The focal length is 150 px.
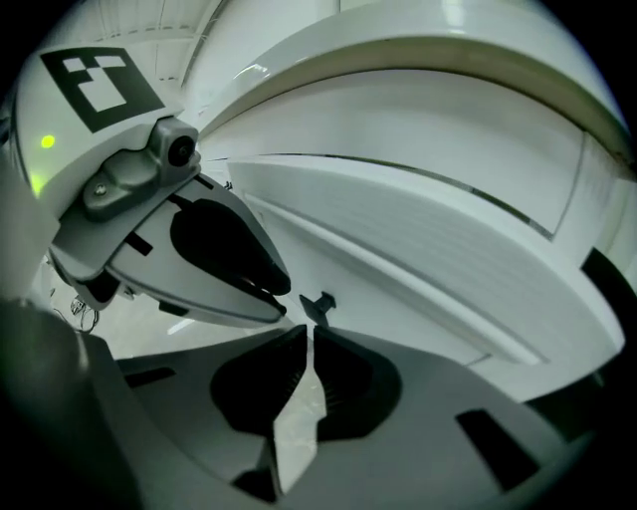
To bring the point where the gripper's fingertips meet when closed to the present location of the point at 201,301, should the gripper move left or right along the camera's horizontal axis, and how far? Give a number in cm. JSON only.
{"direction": "left", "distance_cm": 4.4}

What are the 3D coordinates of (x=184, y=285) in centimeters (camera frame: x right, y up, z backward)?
(-5.8, -1.4, -5.5)

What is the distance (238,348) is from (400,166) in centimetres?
17.4

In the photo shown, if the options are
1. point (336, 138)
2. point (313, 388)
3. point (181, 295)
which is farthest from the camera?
point (313, 388)

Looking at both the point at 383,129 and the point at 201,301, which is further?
the point at 383,129

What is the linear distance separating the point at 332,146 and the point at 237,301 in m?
0.166

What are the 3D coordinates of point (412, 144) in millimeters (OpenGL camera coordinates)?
(81, 88, -92)

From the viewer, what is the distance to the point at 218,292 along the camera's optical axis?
66mm

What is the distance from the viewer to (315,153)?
0.518ft

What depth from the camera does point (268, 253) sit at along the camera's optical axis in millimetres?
116

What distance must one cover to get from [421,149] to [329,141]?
0.299 feet

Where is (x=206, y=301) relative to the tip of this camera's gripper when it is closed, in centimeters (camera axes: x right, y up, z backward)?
(-4.2, 3.1, 4.6)

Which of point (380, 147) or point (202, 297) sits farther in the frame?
point (380, 147)

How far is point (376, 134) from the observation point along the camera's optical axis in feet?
0.347

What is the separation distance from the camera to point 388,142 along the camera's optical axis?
10.3 centimetres

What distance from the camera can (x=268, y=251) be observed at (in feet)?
0.385

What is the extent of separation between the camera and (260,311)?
0.270 feet

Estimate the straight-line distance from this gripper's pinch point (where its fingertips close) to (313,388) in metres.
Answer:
0.551

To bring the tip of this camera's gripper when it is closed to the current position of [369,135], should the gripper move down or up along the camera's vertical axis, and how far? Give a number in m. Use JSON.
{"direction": "up", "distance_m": 0.160}

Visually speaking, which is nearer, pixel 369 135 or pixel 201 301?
pixel 201 301

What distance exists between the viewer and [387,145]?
105mm

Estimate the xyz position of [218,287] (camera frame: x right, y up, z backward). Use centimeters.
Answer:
(-4.6, -1.6, -6.7)

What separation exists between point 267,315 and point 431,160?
0.539ft

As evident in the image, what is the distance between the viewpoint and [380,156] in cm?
11.5

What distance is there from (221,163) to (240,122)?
0.645 feet

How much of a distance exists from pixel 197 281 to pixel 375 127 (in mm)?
170

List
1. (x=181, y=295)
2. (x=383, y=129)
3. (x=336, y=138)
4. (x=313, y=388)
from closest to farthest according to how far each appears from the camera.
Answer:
(x=181, y=295) → (x=383, y=129) → (x=336, y=138) → (x=313, y=388)
